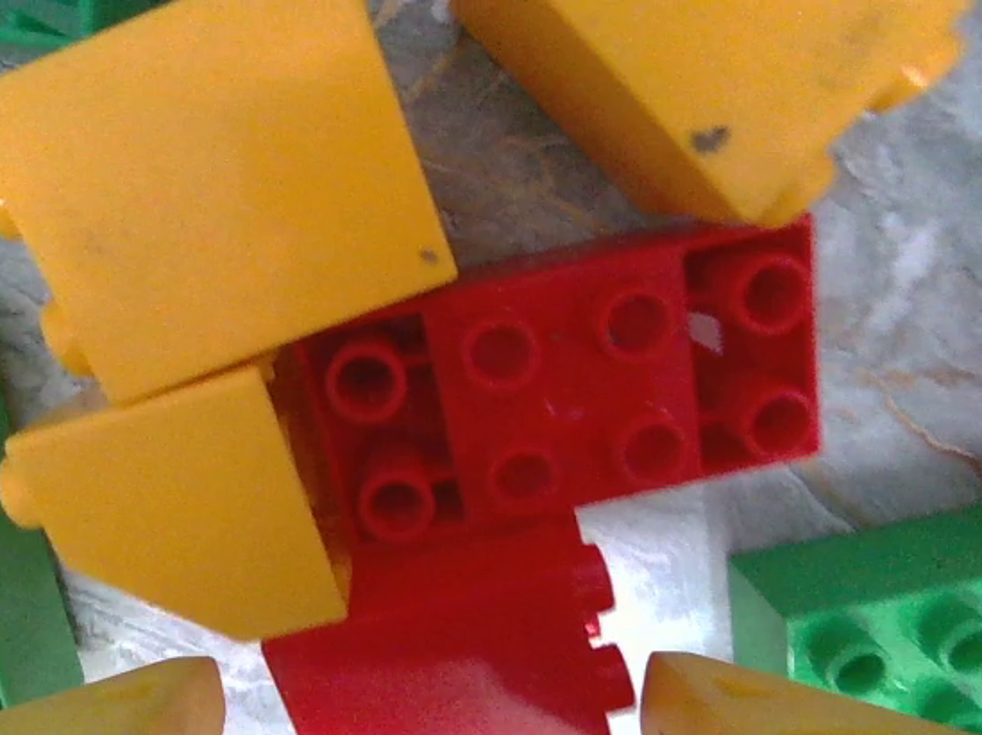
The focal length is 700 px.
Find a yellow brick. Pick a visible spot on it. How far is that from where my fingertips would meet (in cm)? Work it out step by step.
Where the fingertips would meet: at (428, 694), depth ≈ 9.3 cm
Yellow brick: at (204, 170), depth ≈ 6.6 cm
Forward = object depth − fingertip depth = 6.6 − 9.3 = -2.7 cm
Right of the fingertips ≈ -2.1 cm
Down from the fingertips ≈ -5.9 cm
Straight-line distance = √(forward² + right² + down²) = √((-2.7)² + (-2.1)² + (-5.9)²) = 6.8 cm
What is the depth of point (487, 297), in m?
0.082
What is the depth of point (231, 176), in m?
0.066
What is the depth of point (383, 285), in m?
0.070
